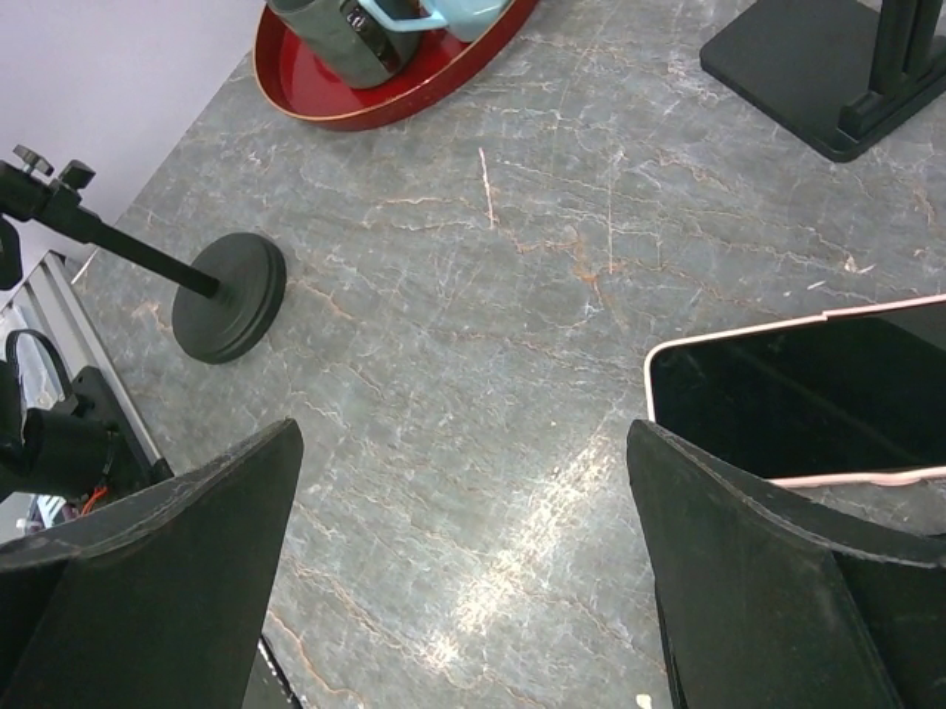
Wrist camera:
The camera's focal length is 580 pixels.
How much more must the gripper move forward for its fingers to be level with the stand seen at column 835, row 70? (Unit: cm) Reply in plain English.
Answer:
Depth-wise, along the approach, the stand seen at column 835, row 70 lies in front of the fingers by 22.7 centimetres.
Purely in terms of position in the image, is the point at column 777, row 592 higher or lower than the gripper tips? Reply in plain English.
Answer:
In the image, the point at column 777, row 592 appears lower than the gripper tips.
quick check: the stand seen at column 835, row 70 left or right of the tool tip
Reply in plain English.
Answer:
Horizontally, the stand seen at column 835, row 70 is offset from the gripper to the right.
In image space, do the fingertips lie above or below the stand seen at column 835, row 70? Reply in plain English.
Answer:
The fingertips appear below the stand seen at column 835, row 70 in the picture.
